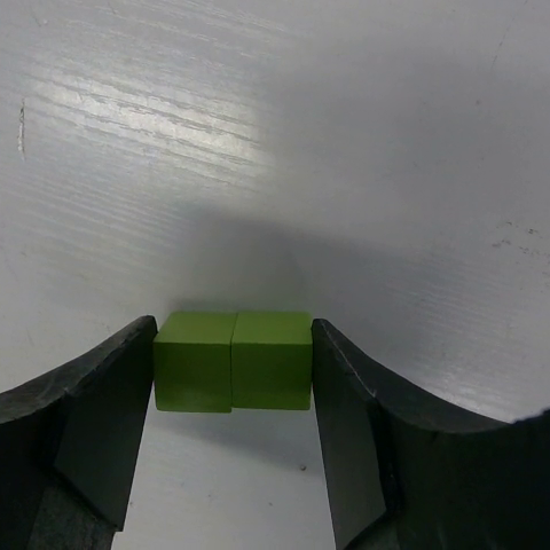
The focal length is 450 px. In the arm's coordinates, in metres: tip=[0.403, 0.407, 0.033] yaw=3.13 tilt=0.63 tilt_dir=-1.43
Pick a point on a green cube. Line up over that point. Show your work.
Green cube: pixel (270, 343)
Spot straight below the gripper: (232, 329)
Gap right in the image ≈ 0.014 m
Gap up in the image ≈ 0.001 m
Image right, in the arm's axes = (cos(yaw), sin(yaw)) = (cos(3.13), sin(3.13)) = (-1.000, 0.012)
Image up, in the arm's axes = (-sin(yaw), cos(yaw)) = (-0.012, -1.000)
Move = gap right · image right + gap up · image up = 0.014 · (-1.000, 0.012) + 0.001 · (-0.012, -1.000) = (-0.014, -0.001) m
Goal = tip + move = (0.403, 0.407) + (-0.014, -0.001) = (0.389, 0.406) m
Length of the move = √((-0.014)² + (-0.001)²) = 0.014 m
Already lined up (within 0.02 m)? 0.014 < 0.02, so yes
